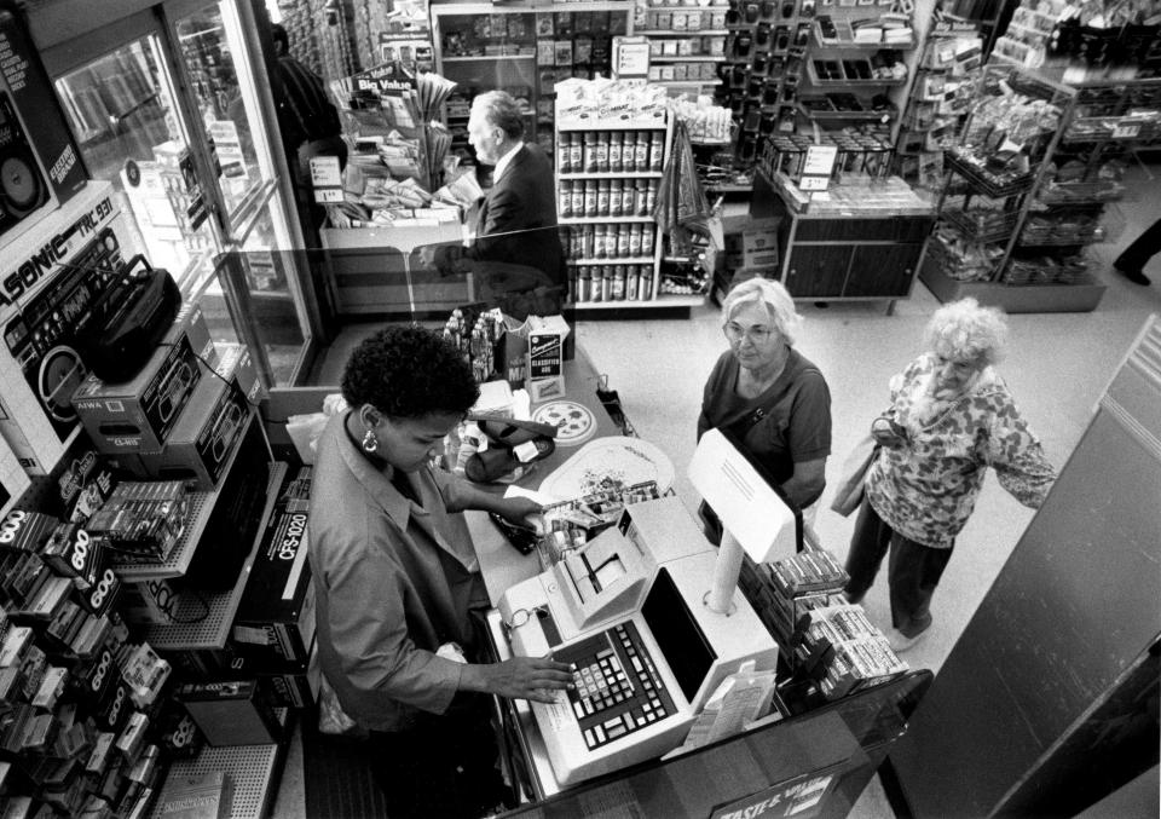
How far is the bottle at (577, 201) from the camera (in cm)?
576.4
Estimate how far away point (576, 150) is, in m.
5.566
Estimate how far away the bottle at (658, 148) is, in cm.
554.3
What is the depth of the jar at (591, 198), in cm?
575.8
